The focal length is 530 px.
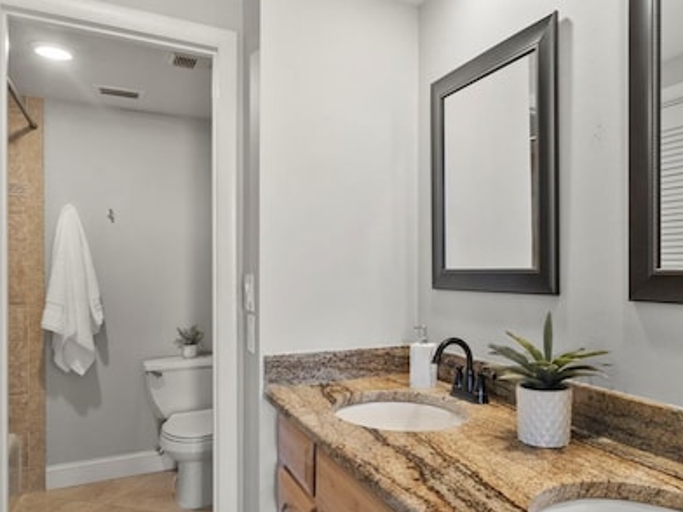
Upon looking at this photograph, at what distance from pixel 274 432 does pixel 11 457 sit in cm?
179

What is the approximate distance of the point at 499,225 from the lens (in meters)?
1.55

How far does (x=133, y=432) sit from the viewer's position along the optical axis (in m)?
3.40

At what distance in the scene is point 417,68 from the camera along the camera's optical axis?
2.00 meters

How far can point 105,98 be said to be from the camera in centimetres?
319

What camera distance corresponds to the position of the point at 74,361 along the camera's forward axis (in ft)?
10.4

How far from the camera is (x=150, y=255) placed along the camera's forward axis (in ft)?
11.4

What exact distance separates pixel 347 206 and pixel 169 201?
1.97m

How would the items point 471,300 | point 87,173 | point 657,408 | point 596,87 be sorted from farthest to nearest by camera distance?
point 87,173 > point 471,300 > point 596,87 > point 657,408

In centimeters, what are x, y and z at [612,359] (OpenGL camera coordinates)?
(62, -24, -114)

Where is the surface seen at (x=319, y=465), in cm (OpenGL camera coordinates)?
(-5, -52, -131)

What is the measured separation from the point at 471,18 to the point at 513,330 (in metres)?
1.01

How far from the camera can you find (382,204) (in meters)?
1.93

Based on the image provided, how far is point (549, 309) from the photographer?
1343 mm

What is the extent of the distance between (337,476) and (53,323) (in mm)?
2409

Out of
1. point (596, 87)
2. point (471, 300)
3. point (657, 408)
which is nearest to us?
point (657, 408)

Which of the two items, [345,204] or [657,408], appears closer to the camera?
[657,408]

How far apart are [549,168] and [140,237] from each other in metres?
2.76

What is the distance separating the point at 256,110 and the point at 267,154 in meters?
0.15

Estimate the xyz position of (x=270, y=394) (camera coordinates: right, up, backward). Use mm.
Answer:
(-209, -429, -1664)

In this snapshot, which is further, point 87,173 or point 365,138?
point 87,173

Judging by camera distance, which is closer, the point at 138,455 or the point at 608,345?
the point at 608,345

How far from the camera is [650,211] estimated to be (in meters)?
1.04
